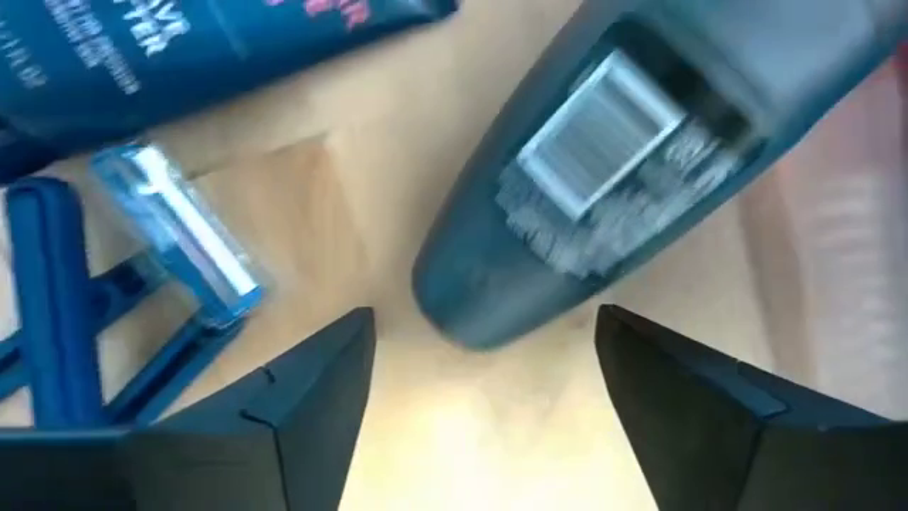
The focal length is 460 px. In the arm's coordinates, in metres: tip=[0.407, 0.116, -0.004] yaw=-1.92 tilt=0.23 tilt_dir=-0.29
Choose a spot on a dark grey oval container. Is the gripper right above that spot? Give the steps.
Dark grey oval container: pixel (623, 169)
Where the gripper would land: (497, 333)
Gap right in the image ~ 0.019 m
Gap up in the image ~ 0.037 m
Image right, in the arm's axes = (cos(yaw), sin(yaw)) = (cos(-1.92), sin(-1.92)) = (-0.342, -0.940)
Image up, in the arm's axes = (-sin(yaw), cos(yaw)) = (0.940, -0.342)
Move = gap right * image right + gap up * image up = 0.019 * (-0.342, -0.940) + 0.037 * (0.940, -0.342) = (0.028, -0.031) m
New position = tip + move = (0.407, 0.116) + (0.028, -0.031) = (0.435, 0.085) m
Distance to move = sqrt(0.028**2 + (-0.031)**2) = 0.042 m
Lined up (within 0.02 m)? 0.042 >= 0.02, so no
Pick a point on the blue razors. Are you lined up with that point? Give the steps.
Blue razors: pixel (128, 284)
Where the gripper would land: (497, 333)
Gap right in the image ~ -0.082 m
Gap up in the image ~ 0.013 m
Image right, in the arm's axes = (cos(yaw), sin(yaw)) = (cos(-1.92), sin(-1.92)) = (-0.342, -0.940)
Image up, in the arm's axes = (-sin(yaw), cos(yaw)) = (0.940, -0.342)
Move = gap right * image right + gap up * image up = -0.082 * (-0.342, -0.940) + 0.013 * (0.940, -0.342) = (0.040, 0.073) m
New position = tip + move = (0.407, 0.116) + (0.040, 0.073) = (0.447, 0.189) m
Distance to move = sqrt(0.040**2 + 0.073**2) = 0.083 m
Lined up (within 0.02 m)? 0.083 >= 0.02, so no
